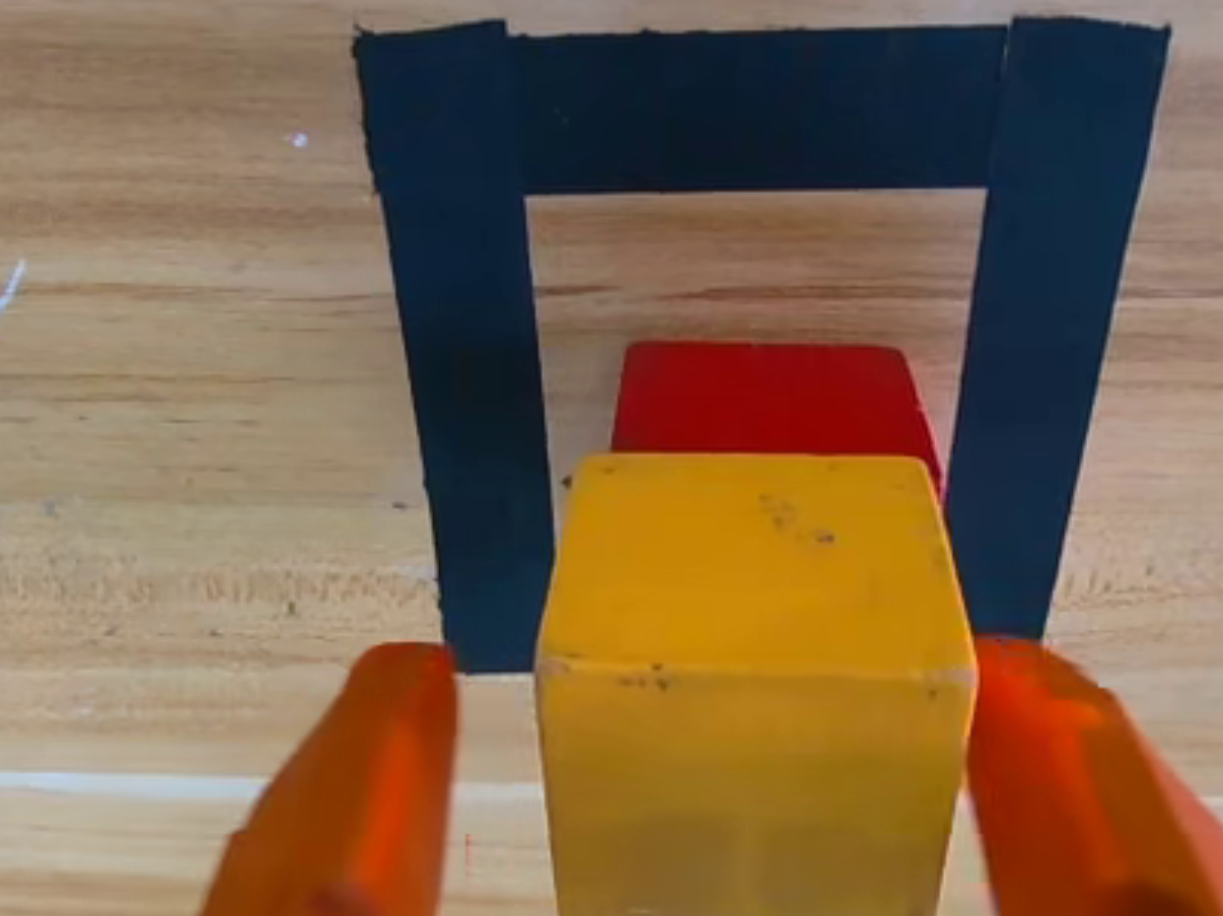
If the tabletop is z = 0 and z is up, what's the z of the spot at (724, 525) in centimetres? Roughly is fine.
The spot at (724, 525) is 5 centimetres above the tabletop.

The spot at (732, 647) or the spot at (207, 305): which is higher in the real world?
Of the spot at (732, 647) and the spot at (207, 305), the spot at (732, 647) is higher.

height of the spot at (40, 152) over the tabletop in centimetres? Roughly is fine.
Measured up from the tabletop, the spot at (40, 152) is at 0 centimetres.

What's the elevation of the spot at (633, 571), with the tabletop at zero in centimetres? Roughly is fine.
Relative to the tabletop, the height of the spot at (633, 571) is 6 centimetres.

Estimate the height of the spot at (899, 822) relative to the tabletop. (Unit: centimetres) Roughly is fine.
Relative to the tabletop, the height of the spot at (899, 822) is 7 centimetres.

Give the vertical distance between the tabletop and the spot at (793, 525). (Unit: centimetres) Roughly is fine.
Relative to the tabletop, the height of the spot at (793, 525) is 5 centimetres.

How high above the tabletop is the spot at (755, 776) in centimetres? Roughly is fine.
The spot at (755, 776) is 7 centimetres above the tabletop.

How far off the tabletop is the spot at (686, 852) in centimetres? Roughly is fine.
Relative to the tabletop, the height of the spot at (686, 852) is 7 centimetres.

